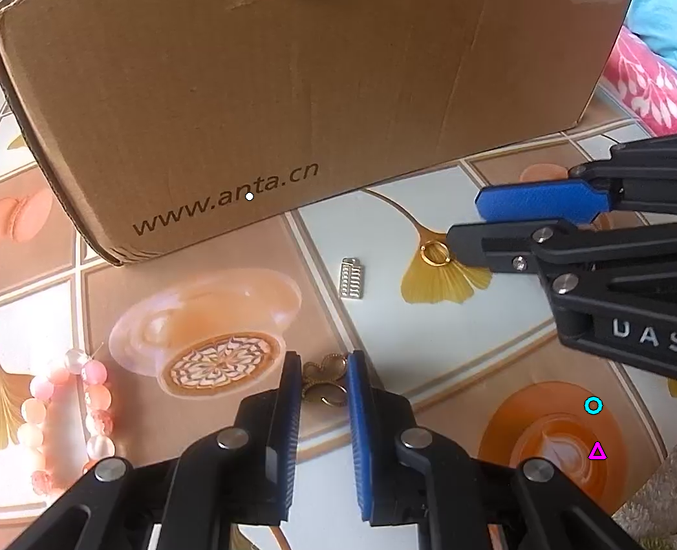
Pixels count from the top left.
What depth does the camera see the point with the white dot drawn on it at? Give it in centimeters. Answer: 15.0
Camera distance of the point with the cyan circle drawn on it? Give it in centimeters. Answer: 12.7
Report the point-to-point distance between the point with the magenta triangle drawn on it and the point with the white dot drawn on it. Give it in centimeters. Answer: 16.7
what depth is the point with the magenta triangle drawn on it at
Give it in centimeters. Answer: 11.6
